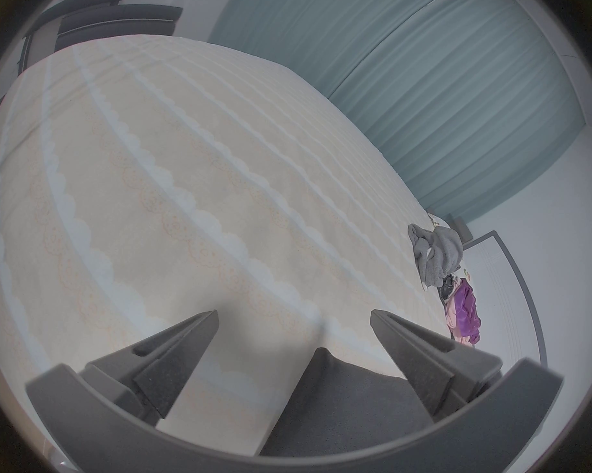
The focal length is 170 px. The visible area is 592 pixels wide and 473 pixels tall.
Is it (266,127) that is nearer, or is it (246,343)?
(246,343)

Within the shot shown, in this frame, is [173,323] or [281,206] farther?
[281,206]

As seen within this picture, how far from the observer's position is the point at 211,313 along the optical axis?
8.5 cm

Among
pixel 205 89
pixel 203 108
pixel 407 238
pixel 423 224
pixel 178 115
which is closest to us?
pixel 178 115

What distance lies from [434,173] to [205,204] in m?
1.68

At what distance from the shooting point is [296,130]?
0.30m

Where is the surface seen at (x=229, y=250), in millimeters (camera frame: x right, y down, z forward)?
(-51, 11, 123)

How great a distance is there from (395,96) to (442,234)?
1237mm

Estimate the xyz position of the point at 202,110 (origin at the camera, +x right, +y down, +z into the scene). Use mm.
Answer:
(-126, -168, 172)

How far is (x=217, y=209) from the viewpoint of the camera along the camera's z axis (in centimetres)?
13.1

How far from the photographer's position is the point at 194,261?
0.340 ft

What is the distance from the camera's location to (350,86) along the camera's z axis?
1.00 metres

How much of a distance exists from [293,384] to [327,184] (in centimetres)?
26.0

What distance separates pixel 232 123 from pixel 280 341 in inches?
10.20

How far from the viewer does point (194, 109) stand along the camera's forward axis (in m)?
0.16

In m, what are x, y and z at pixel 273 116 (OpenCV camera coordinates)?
(-0.043, -0.231, 0.276)

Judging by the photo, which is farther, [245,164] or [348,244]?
[348,244]

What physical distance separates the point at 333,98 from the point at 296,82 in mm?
660

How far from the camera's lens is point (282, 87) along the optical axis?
43.2cm

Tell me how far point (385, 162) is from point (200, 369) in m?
1.08

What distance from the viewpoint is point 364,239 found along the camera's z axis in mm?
252

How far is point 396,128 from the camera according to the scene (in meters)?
1.06

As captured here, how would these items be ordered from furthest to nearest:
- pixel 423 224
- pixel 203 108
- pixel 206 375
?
pixel 423 224, pixel 203 108, pixel 206 375
